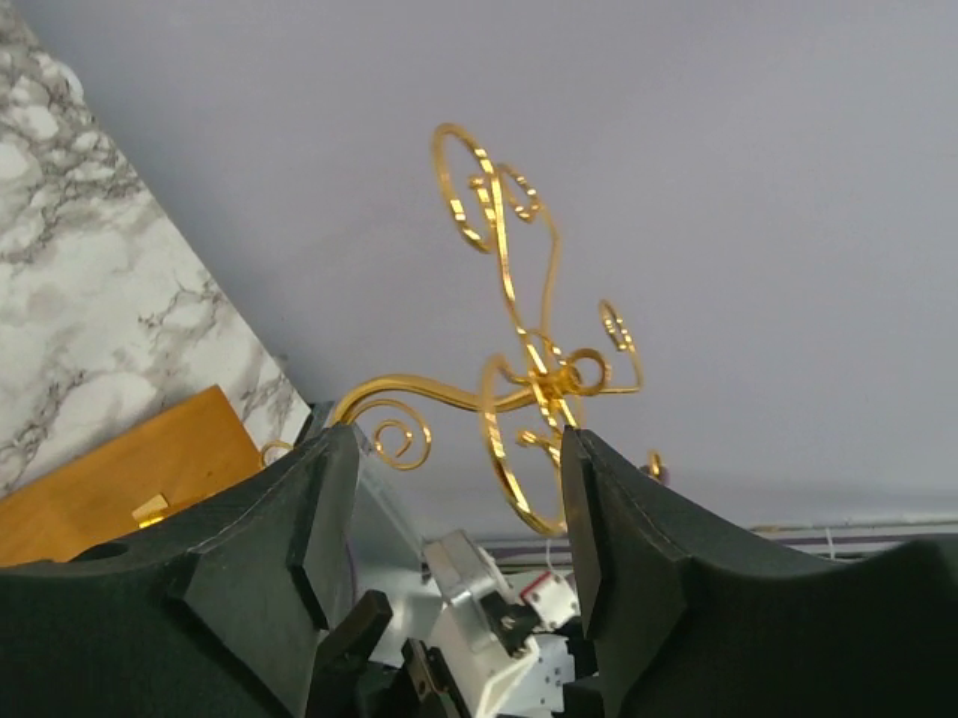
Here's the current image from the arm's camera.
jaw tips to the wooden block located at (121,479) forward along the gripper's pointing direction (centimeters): 11.6
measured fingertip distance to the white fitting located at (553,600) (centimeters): 15.0
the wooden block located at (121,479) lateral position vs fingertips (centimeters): left 24.2
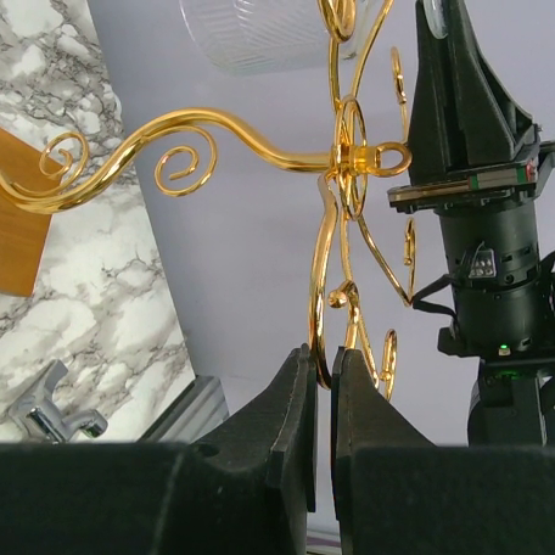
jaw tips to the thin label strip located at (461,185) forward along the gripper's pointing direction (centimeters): 12.1
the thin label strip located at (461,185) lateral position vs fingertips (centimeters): right 6.5
